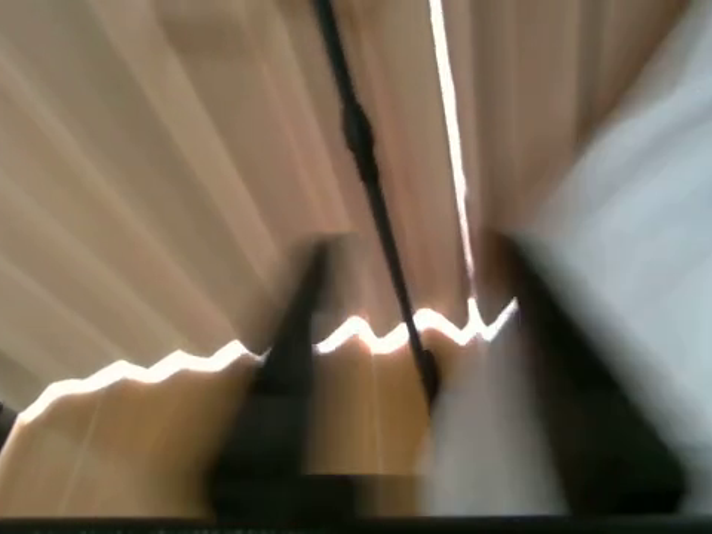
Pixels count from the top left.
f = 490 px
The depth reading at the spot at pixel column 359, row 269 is 1109mm.
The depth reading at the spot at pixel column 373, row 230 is 1005mm.
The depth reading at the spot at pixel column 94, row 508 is 1326mm.
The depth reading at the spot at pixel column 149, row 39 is 709mm.
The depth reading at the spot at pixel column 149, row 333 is 1313mm.
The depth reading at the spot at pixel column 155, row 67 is 744mm.
